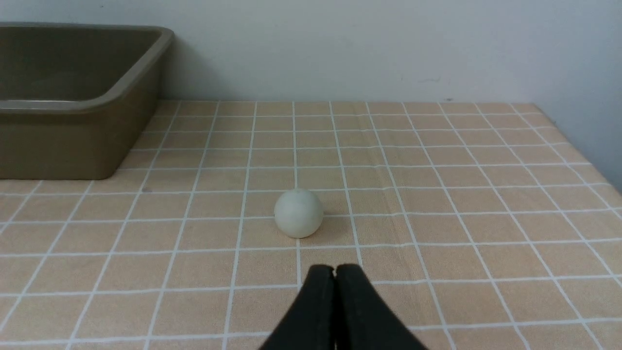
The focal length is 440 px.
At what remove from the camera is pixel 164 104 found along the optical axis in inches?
22.11

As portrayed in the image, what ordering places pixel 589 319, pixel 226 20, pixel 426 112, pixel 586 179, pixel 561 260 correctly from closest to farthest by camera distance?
pixel 589 319
pixel 561 260
pixel 586 179
pixel 226 20
pixel 426 112

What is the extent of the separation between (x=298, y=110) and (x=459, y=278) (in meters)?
0.317

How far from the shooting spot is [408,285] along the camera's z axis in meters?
0.316

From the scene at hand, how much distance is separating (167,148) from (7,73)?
0.781ft

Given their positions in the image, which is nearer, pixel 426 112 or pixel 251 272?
pixel 251 272

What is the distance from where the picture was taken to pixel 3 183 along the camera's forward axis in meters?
0.408

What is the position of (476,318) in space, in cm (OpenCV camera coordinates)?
(10.3, 8.9, 29.3)

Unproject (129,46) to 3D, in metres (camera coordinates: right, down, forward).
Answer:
(-0.218, -0.156, 0.508)

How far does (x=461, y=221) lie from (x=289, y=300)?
167 millimetres

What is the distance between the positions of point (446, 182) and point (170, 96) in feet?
1.207

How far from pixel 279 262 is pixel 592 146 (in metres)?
0.524

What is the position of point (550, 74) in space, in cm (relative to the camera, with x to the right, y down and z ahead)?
(29.5, -13.9, 56.8)

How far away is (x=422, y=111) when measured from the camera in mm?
565

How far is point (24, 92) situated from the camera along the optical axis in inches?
21.21

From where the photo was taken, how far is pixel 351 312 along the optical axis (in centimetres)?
8.9

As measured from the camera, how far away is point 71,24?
0.504 meters

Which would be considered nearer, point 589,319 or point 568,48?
point 589,319

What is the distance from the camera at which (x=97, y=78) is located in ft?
1.735

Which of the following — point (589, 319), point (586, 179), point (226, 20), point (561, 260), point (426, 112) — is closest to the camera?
point (589, 319)

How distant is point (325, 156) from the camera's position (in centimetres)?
46.5

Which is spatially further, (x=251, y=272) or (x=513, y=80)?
(x=513, y=80)

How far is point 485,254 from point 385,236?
78 millimetres
